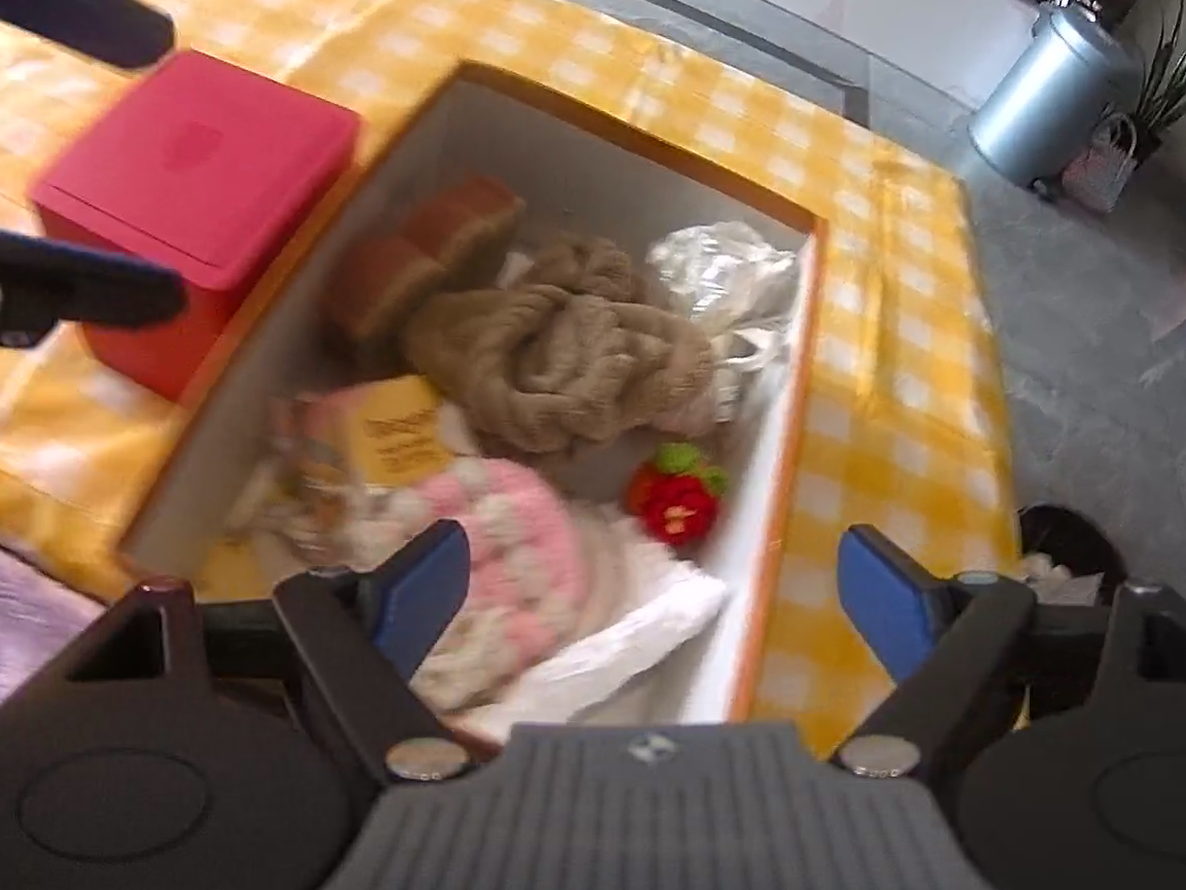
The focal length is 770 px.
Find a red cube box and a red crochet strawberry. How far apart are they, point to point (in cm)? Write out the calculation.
Red cube box: at (207, 163), depth ≈ 27.8 cm
Red crochet strawberry: at (676, 493), depth ≈ 35.4 cm
Gap in the image plane ≈ 24.5 cm
Depth gap = 35.4 - 27.8 = 7.6 cm
Straight-line distance = sqrt(gap in the image plane^2 + depth gap^2) = sqrt(24.5^2 + 7.6^2) = 25.7 cm
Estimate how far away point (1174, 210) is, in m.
2.015
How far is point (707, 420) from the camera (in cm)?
38.4
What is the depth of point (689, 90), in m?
0.627
